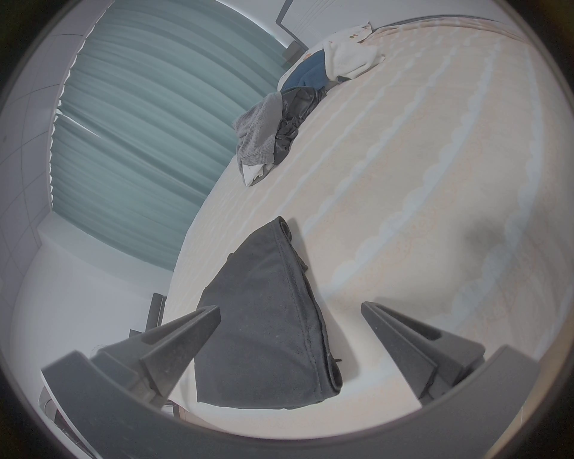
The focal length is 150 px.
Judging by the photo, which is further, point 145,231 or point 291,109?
point 145,231

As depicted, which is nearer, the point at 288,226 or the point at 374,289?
the point at 374,289

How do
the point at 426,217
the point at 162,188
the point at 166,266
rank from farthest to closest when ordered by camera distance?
1. the point at 166,266
2. the point at 162,188
3. the point at 426,217

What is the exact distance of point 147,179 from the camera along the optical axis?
1305 millimetres

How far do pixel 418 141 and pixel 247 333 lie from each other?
272 mm

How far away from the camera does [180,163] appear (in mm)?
1336

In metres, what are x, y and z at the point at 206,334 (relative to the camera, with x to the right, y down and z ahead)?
(-0.046, 0.060, 0.072)

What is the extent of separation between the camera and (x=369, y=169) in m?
0.15

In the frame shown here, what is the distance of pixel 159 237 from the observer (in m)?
1.80

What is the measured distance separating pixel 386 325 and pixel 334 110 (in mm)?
354

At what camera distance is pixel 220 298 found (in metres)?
0.23

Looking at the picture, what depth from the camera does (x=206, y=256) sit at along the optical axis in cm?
47.2

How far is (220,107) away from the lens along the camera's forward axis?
1.12 meters

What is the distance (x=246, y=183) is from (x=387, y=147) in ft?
1.10

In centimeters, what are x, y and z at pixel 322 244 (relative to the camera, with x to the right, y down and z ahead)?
(3.6, 1.6, 15.7)

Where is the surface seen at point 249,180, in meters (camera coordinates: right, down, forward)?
(-0.094, -0.124, 0.378)

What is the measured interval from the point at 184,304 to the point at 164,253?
211.7 centimetres

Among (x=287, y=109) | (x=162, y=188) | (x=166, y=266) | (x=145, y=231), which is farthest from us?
(x=166, y=266)

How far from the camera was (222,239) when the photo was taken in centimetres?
40.8

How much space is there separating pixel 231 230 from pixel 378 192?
33.6 centimetres

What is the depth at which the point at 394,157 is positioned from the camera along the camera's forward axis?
128 millimetres

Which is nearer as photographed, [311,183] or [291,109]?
[311,183]

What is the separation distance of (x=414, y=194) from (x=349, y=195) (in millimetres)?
65
